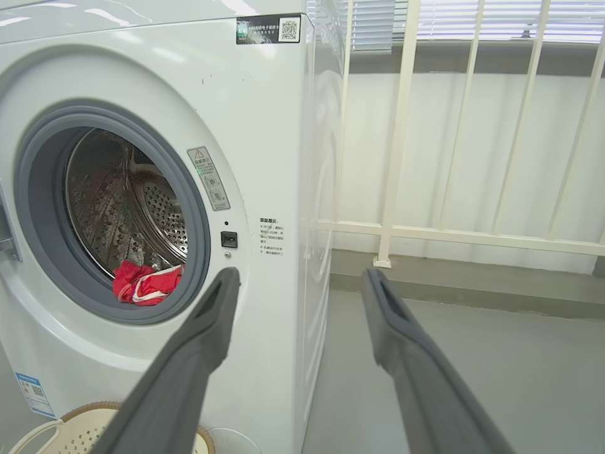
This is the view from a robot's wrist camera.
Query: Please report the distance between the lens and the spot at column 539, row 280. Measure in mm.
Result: 1225
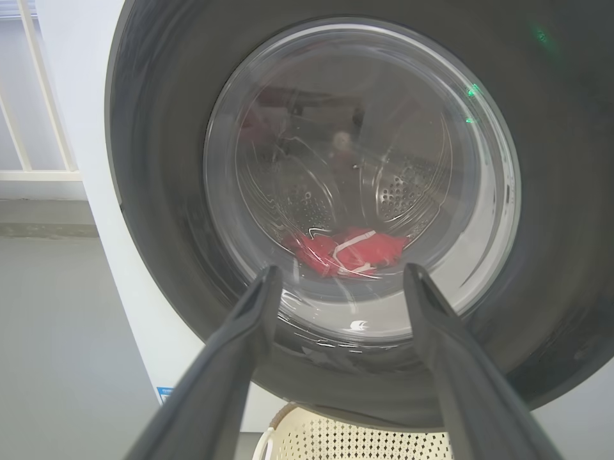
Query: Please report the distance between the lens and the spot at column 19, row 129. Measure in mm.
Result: 1292
